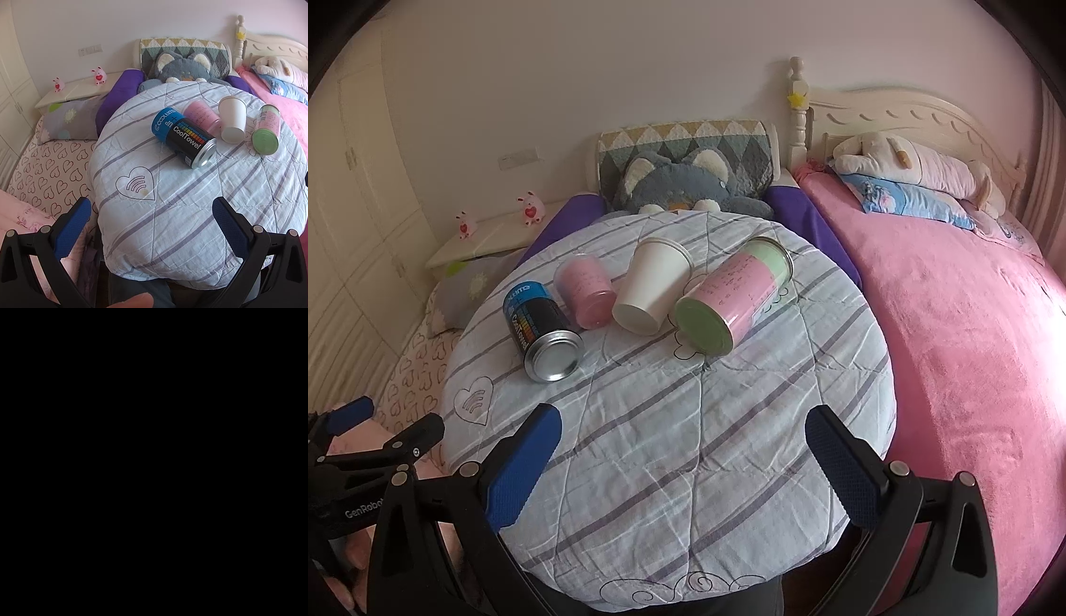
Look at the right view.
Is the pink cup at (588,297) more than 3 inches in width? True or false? False.
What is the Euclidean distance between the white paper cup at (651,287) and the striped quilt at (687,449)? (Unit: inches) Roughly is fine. 6
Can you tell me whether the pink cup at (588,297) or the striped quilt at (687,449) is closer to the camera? striped quilt
